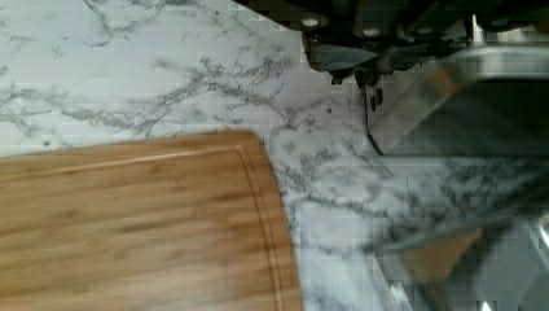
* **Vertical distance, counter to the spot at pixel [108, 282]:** 0.02 m
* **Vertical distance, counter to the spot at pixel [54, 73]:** 0.00 m
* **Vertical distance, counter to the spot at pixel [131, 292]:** 0.02 m
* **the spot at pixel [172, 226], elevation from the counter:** 0.02 m
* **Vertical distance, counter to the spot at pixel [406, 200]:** 0.00 m
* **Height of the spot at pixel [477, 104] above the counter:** 0.14 m
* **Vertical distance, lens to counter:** 0.40 m
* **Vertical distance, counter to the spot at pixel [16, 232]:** 0.02 m
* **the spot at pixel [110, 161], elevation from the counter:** 0.02 m
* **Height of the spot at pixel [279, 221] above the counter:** 0.02 m
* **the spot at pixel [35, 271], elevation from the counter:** 0.02 m
